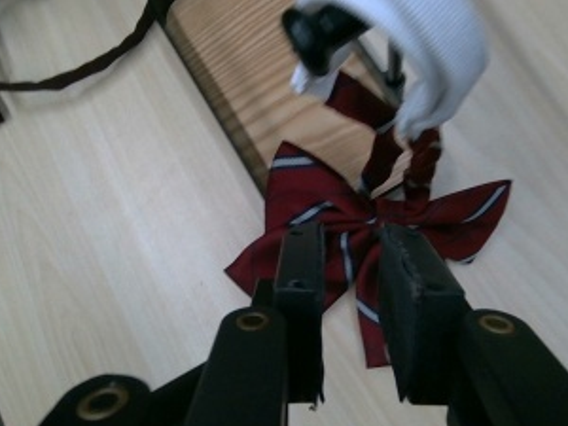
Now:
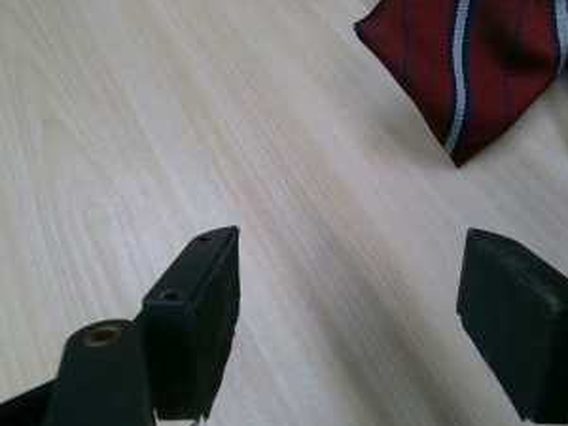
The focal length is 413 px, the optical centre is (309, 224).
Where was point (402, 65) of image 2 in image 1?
[253, 288]
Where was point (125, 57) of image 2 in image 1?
[94, 222]
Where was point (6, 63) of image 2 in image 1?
[10, 214]
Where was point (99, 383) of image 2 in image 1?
on the gripper
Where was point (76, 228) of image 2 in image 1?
[68, 343]
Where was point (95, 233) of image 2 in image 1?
[80, 348]
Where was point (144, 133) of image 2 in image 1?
[108, 282]
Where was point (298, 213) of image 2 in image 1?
[202, 346]
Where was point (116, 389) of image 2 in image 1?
on the gripper
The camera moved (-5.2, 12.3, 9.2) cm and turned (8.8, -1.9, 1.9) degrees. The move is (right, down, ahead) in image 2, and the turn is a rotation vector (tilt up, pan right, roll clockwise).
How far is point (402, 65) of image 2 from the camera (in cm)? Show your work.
Same point in image 1: (253, 288)
Lens distortion: small
With the camera's turn undone = (253, 288) rotated by (-8.8, 1.9, -1.9) degrees = (268, 356)
Parallax in y = 356 - 65 = 291 px
Pixels from centre = 356 - 224 = 132 px
Depth = (focal length × move down - pixels from centre × move ahead) / parallax = (413 × 12.3 - 132 × 9.2) / 291 = (5079.9 - 1214.4) / 291 = 3865.5 / 291 = 13.3 cm
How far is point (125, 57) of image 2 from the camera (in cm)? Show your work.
Same point in image 1: (94, 222)
Lens distortion: small
With the camera's turn undone = (94, 222) rotated by (-8.8, 1.9, -1.9) degrees = (110, 292)
Parallax in y = 292 - 57 = 235 px
Pixels from centre = 292 - 224 = 68 px
Depth = (focal length × move down - pixels from centre × move ahead) / parallax = (413 × 12.3 - 68 × 9.2) / 235 = (5079.9 - 625.6) / 235 = 4454.3 / 235 = 19.0 cm
